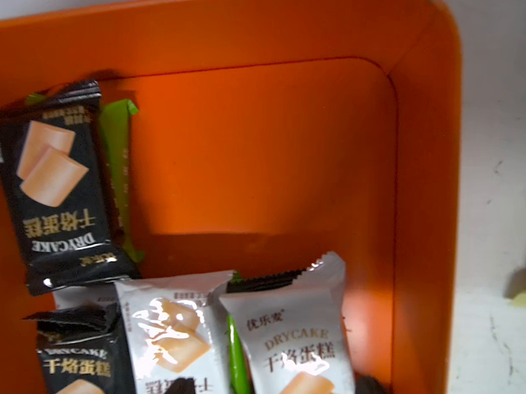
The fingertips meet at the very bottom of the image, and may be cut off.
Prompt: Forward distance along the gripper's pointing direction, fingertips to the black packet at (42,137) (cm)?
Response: 5.5

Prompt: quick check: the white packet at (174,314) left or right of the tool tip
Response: left

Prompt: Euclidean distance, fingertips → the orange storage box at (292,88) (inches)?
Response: 4.7

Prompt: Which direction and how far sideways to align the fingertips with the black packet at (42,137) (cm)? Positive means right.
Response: -9.4

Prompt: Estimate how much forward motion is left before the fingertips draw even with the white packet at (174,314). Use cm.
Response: 3.0

